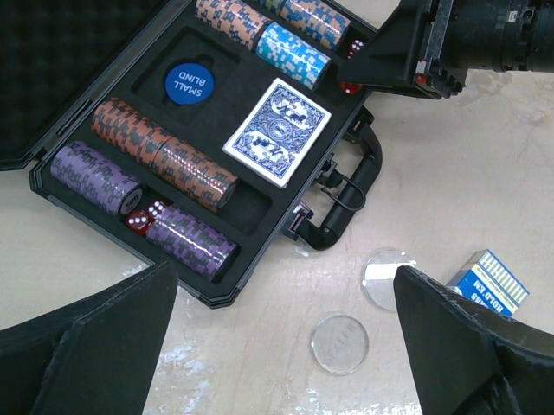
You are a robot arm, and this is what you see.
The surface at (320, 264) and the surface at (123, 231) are 19.3 cm apart.
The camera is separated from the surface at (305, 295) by 38.4 cm.
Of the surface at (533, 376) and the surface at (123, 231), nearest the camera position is the surface at (533, 376).
